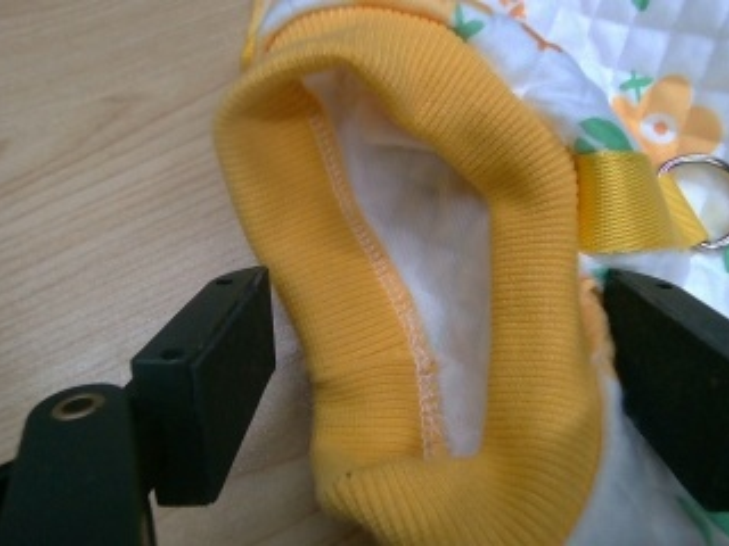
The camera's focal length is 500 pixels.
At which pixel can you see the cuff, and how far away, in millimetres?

(x=440, y=365), 88 millimeters

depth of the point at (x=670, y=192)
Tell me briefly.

Estimated at 120 millimeters.

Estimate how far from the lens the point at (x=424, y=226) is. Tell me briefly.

102 millimeters.

